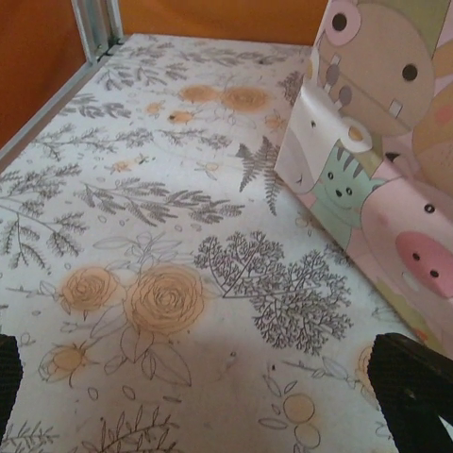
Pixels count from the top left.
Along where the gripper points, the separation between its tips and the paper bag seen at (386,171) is 72 mm.
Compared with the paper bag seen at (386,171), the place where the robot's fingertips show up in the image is lower.
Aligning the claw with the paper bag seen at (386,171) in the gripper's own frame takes 78 mm to the right and 26 mm up.
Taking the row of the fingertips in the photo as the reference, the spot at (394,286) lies above it.
